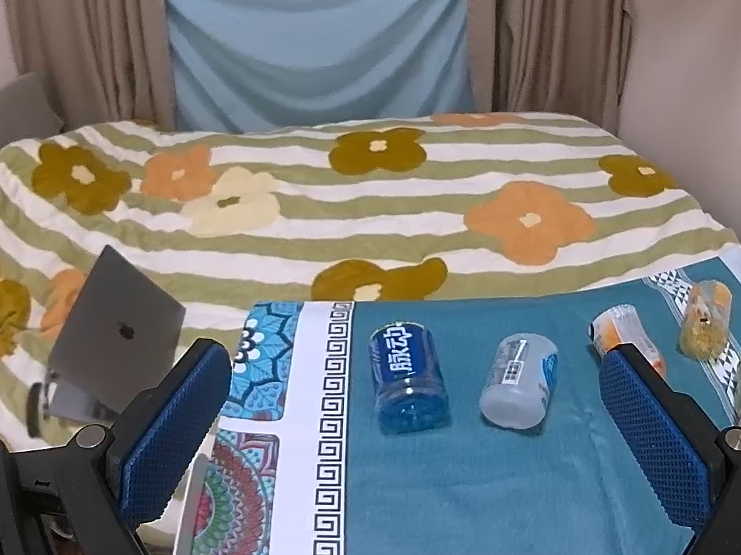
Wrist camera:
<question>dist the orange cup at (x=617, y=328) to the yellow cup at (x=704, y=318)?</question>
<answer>0.108 m.</answer>
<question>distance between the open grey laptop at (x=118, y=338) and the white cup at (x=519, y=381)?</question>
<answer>0.599 m.</answer>
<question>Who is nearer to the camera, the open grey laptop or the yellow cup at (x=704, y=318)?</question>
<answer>The yellow cup.</answer>
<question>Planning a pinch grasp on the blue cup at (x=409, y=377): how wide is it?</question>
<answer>0.058 m.</answer>
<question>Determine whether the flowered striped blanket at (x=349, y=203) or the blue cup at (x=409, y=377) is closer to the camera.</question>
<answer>The blue cup.</answer>
